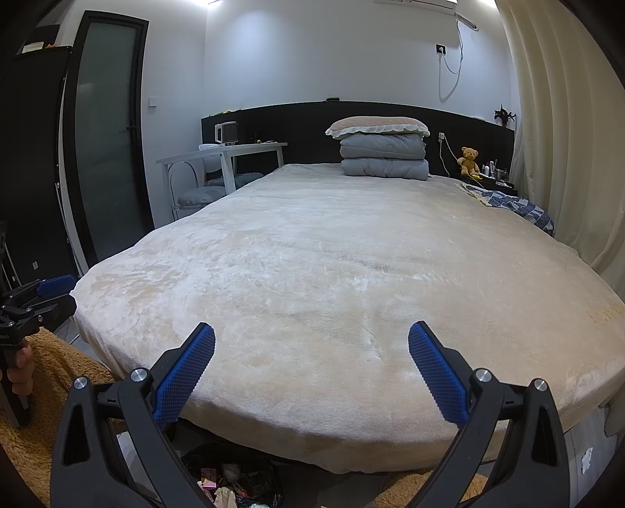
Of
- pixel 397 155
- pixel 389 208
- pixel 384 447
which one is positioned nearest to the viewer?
pixel 384 447

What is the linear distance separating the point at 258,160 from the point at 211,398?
2.181 metres

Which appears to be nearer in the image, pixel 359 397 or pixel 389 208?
pixel 359 397

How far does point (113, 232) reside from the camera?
1292mm

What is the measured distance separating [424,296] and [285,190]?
0.858 meters

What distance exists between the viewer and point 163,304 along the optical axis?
13.32 inches

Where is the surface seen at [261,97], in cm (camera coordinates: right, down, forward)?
(-45.3, -151.9, 185.0)

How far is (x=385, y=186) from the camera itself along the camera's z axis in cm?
108.4

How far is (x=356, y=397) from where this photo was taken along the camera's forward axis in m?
0.219

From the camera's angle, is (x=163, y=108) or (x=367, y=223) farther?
(x=163, y=108)

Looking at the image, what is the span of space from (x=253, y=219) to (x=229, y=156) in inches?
30.43

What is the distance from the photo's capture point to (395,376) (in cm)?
23.4

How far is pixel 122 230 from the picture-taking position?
1369mm

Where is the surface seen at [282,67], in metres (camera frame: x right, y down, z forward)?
(-0.250, -1.775, 1.674)

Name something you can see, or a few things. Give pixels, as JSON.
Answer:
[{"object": "brown rug", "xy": [42, 375]}]

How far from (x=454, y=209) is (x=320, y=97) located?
162.6cm

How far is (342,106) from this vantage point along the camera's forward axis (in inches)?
67.77

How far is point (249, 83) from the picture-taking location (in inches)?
70.77
